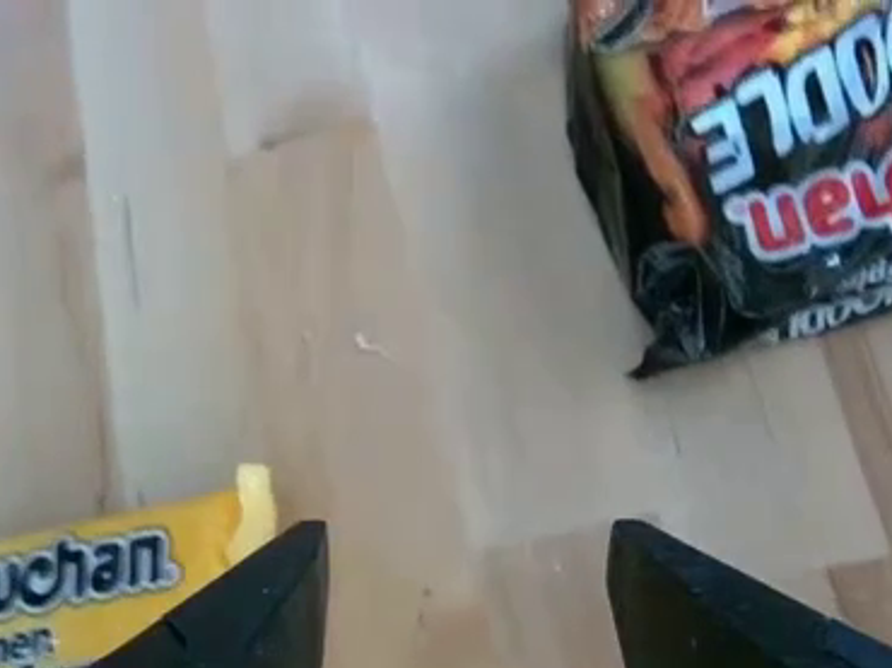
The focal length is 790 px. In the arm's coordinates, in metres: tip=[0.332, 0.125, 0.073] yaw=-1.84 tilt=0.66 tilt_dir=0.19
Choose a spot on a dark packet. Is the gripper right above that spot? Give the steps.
Dark packet: at (854, 155)
Going straight down, the gripper lands at: (570, 585)
Offset right in the image ≈ 0.064 m
Offset up in the image ≈ 0.082 m
Image right, in the arm's axes = (cos(yaw), sin(yaw)) = (cos(-1.84), sin(-1.84)) = (-0.266, -0.964)
Image up, in the arm's axes = (-sin(yaw), cos(yaw)) = (0.964, -0.266)
Move = offset right × image right + offset up × image up = 0.064 × (-0.266, -0.964) + 0.082 × (0.964, -0.266) = (0.062, -0.084) m
New position = tip + move = (0.332, 0.125) + (0.062, -0.084) = (0.394, 0.041) m
Distance to move = √(0.062² + (-0.084)²) = 0.104 m
Lined up (within 0.02 m)? 0.104 ≥ 0.02, so no
